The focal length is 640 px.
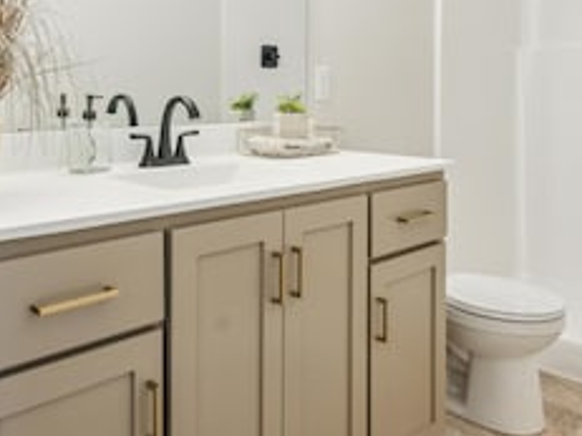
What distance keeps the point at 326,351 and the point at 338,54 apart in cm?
106

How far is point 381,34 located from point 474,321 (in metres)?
1.04

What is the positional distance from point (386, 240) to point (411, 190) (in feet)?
0.58

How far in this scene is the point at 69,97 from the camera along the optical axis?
1569 millimetres

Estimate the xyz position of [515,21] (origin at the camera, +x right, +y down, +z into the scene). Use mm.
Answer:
(1089, -981, 3076)

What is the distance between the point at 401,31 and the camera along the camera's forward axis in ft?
7.97

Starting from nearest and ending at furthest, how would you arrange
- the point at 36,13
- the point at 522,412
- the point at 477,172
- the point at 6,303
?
the point at 6,303 < the point at 36,13 < the point at 522,412 < the point at 477,172

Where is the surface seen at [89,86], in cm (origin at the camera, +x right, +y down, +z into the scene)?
(-53, -35, 160)

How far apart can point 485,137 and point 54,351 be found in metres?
2.34

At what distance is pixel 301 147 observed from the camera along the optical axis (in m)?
1.96

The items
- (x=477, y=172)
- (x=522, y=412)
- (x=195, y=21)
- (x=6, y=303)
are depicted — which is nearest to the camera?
(x=6, y=303)

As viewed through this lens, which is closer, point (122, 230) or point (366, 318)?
point (122, 230)

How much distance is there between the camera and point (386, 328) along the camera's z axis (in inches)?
70.2

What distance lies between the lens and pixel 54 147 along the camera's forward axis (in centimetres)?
156

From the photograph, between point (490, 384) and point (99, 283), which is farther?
point (490, 384)

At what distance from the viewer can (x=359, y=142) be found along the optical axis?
91.7 inches

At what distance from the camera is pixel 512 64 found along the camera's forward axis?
311cm

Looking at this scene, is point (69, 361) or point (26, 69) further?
point (26, 69)

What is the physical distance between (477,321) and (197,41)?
1.27 metres

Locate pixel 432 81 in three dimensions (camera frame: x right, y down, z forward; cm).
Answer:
(58, -58, 262)

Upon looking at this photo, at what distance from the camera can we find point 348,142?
229cm

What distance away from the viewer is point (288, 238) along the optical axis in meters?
1.45

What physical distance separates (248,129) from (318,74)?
1.06ft
